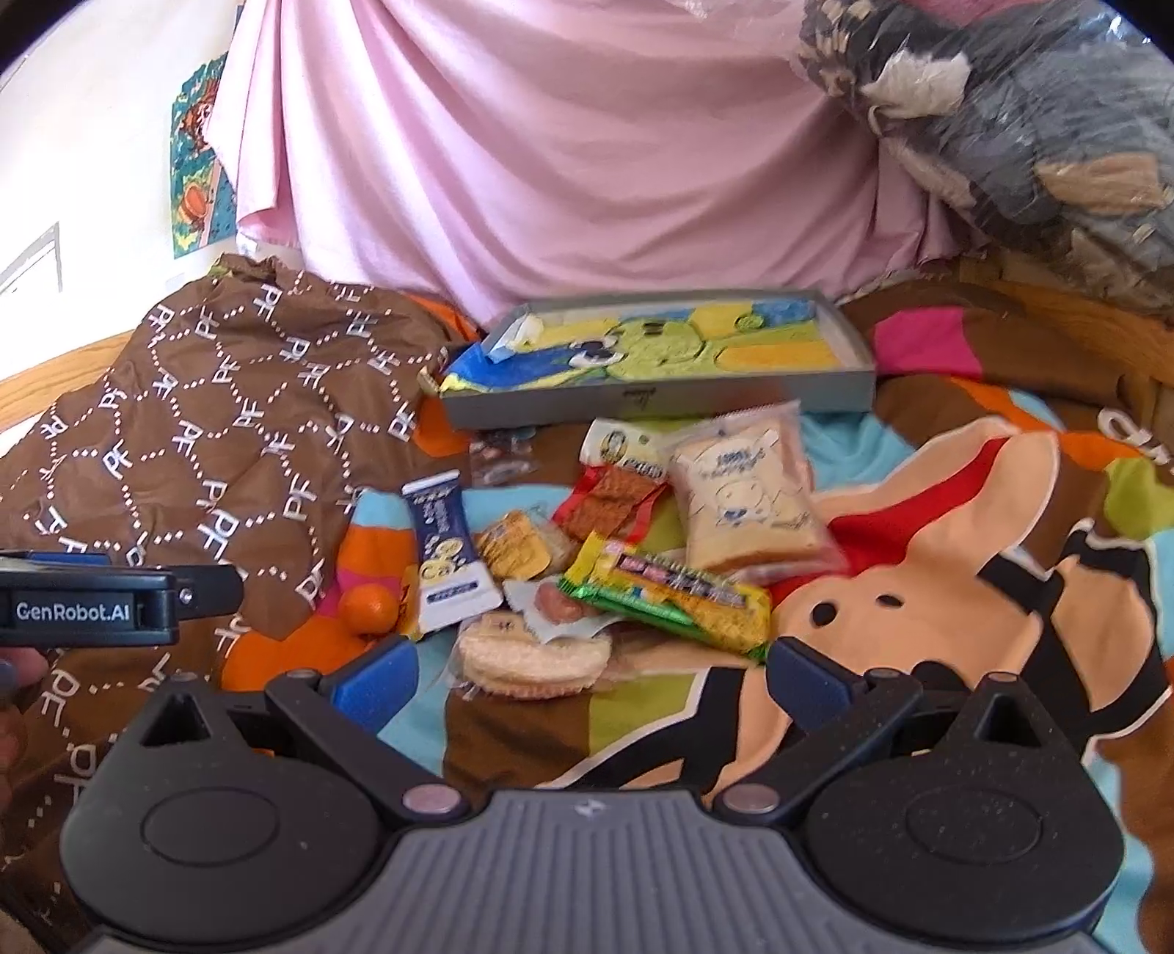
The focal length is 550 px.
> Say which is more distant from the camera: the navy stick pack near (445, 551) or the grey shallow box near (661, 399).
It's the grey shallow box.
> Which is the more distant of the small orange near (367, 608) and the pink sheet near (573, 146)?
The more distant is the pink sheet.
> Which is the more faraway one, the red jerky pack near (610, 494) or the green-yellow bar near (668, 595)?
The red jerky pack, it's more distant.
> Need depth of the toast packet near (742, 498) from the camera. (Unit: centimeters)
It's 32.0 centimetres away.
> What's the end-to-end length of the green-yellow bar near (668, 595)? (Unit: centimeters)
Best guess, 10.5 centimetres.
